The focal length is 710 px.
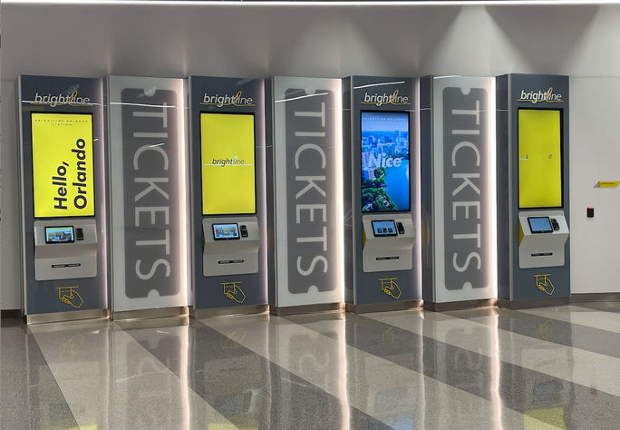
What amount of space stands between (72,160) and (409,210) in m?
4.11

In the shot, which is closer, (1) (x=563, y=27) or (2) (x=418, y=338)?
(2) (x=418, y=338)

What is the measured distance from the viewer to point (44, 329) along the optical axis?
7797 millimetres

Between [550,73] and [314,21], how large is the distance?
3333mm

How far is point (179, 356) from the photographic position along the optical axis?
6.39 m

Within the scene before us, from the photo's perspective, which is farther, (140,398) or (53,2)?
(53,2)

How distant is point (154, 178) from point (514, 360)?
4573 mm

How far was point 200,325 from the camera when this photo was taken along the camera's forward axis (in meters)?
8.04

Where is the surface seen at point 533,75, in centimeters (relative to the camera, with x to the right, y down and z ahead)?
(282, -176, 900)

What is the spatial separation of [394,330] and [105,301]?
11.2 ft

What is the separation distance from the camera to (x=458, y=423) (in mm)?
4195

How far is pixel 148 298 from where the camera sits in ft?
27.7

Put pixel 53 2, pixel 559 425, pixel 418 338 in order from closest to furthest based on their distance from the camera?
pixel 559 425
pixel 418 338
pixel 53 2

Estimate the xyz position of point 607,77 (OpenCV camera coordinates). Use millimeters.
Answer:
(3991, -1841, 9555)

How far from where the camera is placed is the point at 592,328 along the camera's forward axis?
7.53 m

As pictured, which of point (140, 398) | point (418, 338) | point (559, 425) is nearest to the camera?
point (559, 425)

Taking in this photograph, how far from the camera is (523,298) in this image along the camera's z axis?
9.01 meters

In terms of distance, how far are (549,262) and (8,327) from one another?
6.62 meters

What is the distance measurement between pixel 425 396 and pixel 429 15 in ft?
20.5

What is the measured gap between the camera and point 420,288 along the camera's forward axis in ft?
30.0

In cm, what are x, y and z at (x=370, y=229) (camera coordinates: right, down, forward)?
(74, 17, 873)

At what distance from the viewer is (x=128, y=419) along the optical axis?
173 inches
